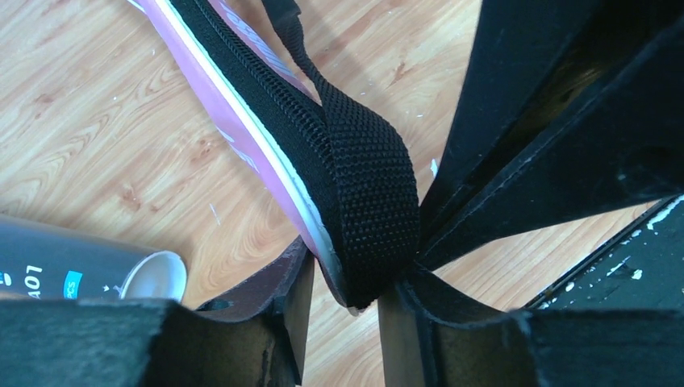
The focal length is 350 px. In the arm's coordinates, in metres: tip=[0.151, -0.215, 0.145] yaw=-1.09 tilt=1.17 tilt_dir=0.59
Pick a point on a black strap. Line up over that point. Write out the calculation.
Black strap: at (373, 177)
Where the gripper would land: (345, 237)
Gap right in the picture ≈ 0.022 m
Gap up in the picture ≈ 0.005 m
Picture right, in the arm's axes = (cos(yaw), sin(yaw)) = (cos(-1.09), sin(-1.09)) = (0.462, -0.887)
Picture up, in the arm's axes = (-sin(yaw), cos(yaw)) = (0.887, 0.462)
Move = gap right * picture right + gap up * picture up = 0.022 * (0.462, -0.887) + 0.005 * (0.887, 0.462) = (0.015, -0.017) m
Goal = tip + move = (0.151, -0.215) + (0.015, -0.017) = (0.166, -0.232) m
Length of the move = sqrt(0.015^2 + (-0.017)^2) = 0.023 m
Already lined up (within 0.02 m)? 0.023 >= 0.02, so no
